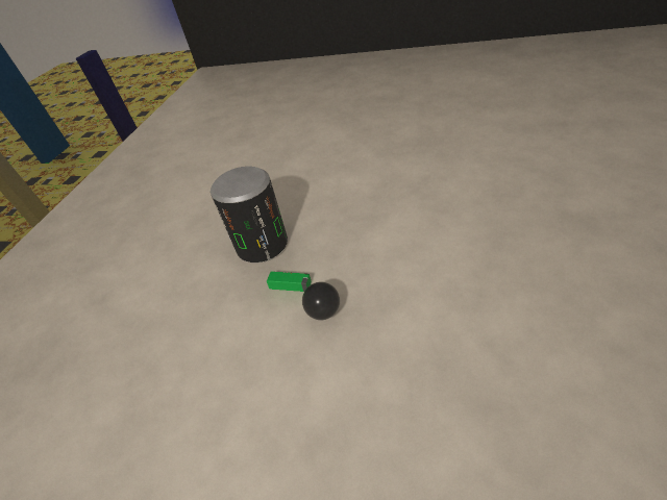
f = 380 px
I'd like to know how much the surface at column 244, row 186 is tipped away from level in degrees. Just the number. 0
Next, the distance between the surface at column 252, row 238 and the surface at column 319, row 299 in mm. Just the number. 132
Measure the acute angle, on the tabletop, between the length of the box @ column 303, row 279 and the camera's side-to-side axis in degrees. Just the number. 12
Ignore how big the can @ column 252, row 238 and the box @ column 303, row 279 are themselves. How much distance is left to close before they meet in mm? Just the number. 33
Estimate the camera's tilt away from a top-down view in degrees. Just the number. 46
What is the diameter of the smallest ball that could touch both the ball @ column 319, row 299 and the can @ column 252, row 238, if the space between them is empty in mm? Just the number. 95
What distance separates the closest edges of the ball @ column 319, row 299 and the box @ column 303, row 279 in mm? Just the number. 17
